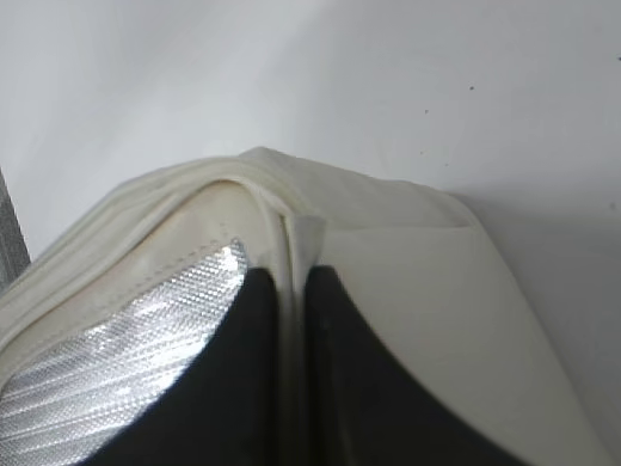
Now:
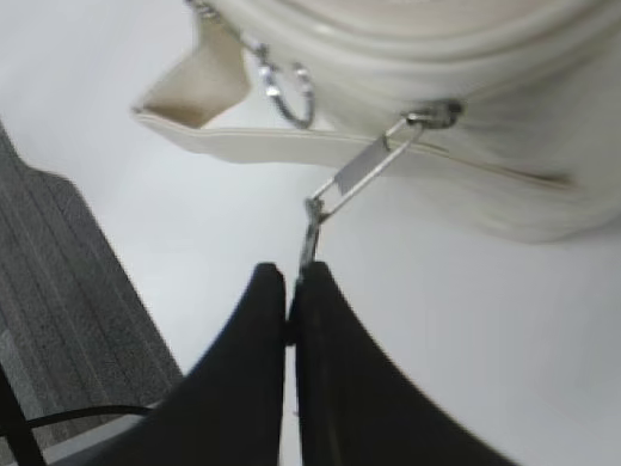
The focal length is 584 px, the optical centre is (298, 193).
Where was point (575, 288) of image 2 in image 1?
out of view
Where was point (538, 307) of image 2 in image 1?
out of view
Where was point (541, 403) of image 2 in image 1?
out of view
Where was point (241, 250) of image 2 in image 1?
out of view
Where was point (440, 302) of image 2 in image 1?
out of view
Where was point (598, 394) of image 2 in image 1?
out of view
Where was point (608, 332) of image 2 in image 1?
out of view
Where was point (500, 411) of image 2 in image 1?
out of view
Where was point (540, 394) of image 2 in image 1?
out of view
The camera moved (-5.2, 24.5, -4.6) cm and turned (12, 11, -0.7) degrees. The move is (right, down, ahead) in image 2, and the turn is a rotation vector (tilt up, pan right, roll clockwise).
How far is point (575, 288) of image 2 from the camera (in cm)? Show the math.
Match in image 1: out of view, so can't triangulate
Depth by eye ~ 15.9 cm
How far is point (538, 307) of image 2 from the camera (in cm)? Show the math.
Match in image 1: out of view, so can't triangulate
Depth by eye ~ 16.2 cm
